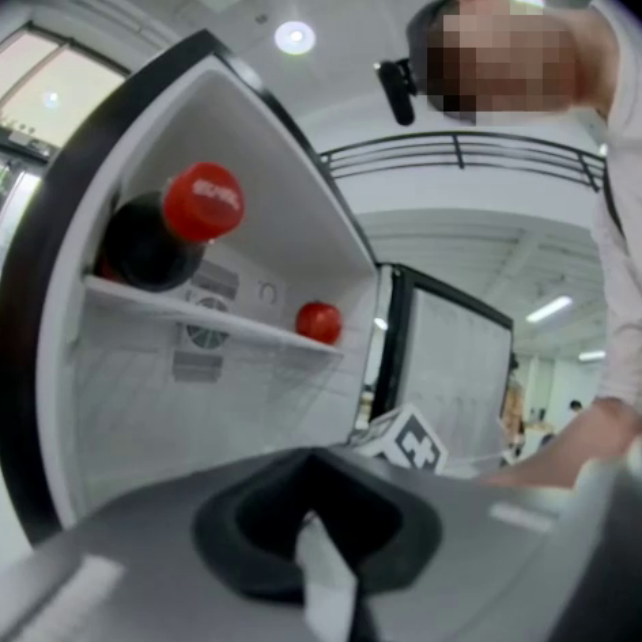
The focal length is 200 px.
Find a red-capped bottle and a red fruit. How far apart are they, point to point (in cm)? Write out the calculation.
Red-capped bottle: pixel (157, 238), depth ≈ 8.0 cm
Red fruit: pixel (320, 321), depth ≈ 31.2 cm
Offset in the image plane ≈ 9.4 cm
Depth offset = 31.2 - 8.0 = 23.2 cm
Straight-line distance = √(offset in the image plane² + depth offset²) = √(9.4² + 23.2²) = 25.0 cm
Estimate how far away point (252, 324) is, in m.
0.177
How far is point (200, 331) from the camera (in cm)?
29.5
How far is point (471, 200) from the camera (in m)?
1.183
